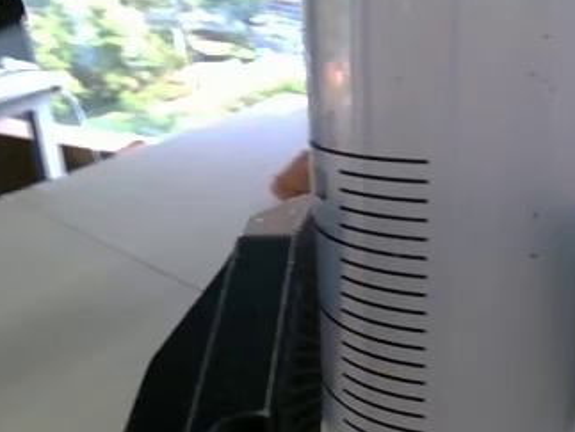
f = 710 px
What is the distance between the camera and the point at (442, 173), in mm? 74
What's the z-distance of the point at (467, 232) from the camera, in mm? 75
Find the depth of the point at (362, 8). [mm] 75
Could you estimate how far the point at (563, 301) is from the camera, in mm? 78
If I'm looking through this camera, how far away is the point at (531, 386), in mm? 80
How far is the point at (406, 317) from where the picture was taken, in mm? 80
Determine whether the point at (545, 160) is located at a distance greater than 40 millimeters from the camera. yes
